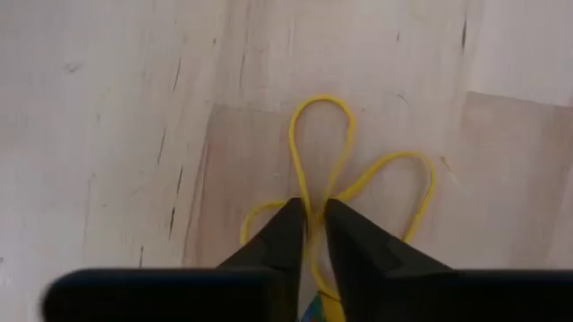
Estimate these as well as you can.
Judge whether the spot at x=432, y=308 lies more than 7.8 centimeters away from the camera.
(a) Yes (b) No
(b)
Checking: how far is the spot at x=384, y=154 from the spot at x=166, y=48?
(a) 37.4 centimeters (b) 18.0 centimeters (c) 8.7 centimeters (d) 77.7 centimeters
(c)
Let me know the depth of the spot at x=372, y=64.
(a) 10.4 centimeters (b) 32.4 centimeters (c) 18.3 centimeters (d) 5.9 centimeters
(a)
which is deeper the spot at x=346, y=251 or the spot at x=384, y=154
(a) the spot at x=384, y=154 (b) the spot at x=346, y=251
(a)
